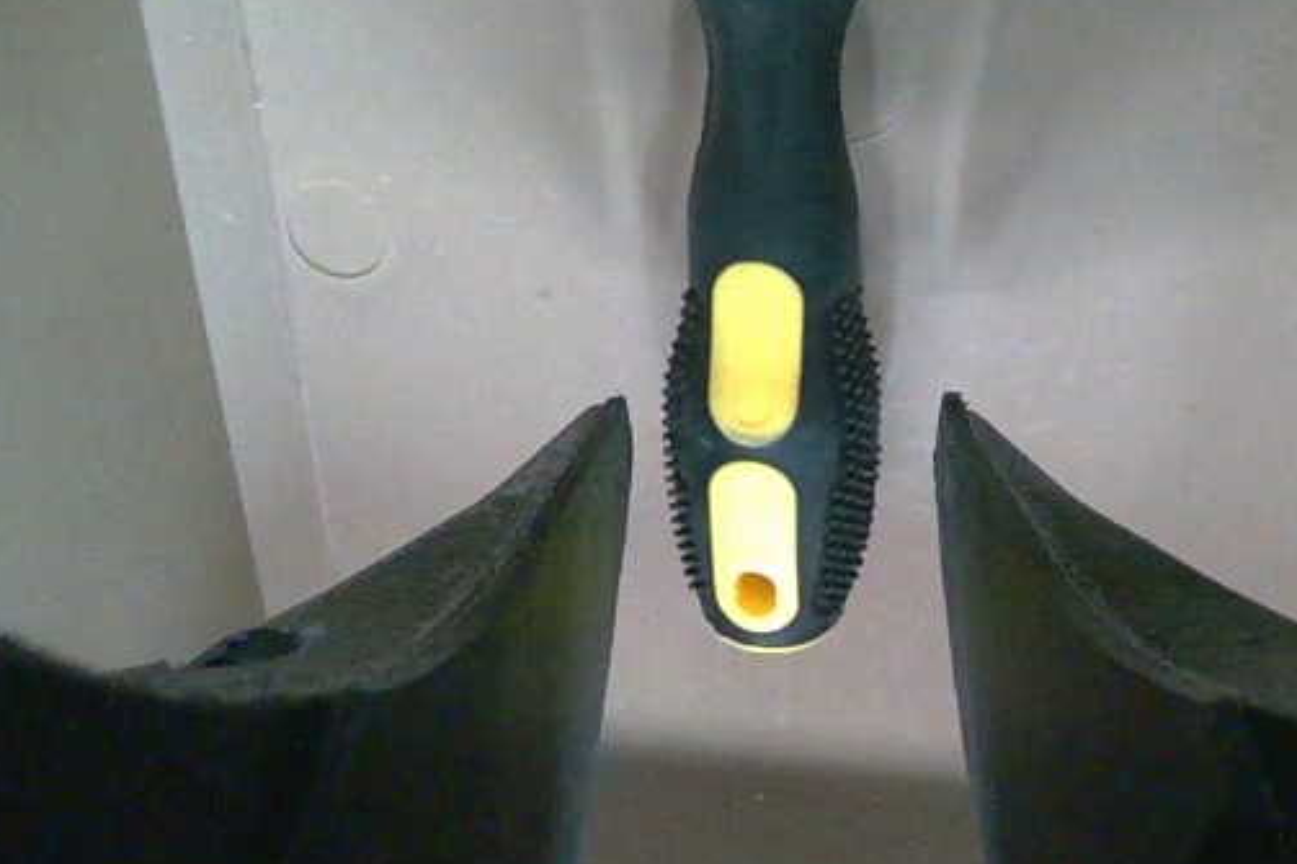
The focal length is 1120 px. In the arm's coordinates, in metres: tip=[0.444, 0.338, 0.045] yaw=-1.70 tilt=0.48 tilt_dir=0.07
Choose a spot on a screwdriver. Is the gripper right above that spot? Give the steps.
Screwdriver: pixel (772, 388)
Going straight down, the gripper lands at: (781, 422)
Error right in the picture ≈ 0.000 m
Error up in the picture ≈ 0.010 m
Picture right, in the arm's axes = (cos(yaw), sin(yaw)) = (cos(-1.70), sin(-1.70)) = (-0.129, -0.992)
Picture up, in the arm's axes = (-sin(yaw), cos(yaw)) = (0.992, -0.129)
Move = error right × picture right + error up × picture up = 0.000 × (-0.129, -0.992) + 0.010 × (0.992, -0.129) = (0.010, -0.001) m
Target = tip + move = (0.444, 0.338) + (0.010, -0.001) = (0.454, 0.337) m
Distance to move = √(0.010² + (-0.001)²) = 0.010 m
Lined up (within 0.02 m)? 0.010 < 0.02, so yes
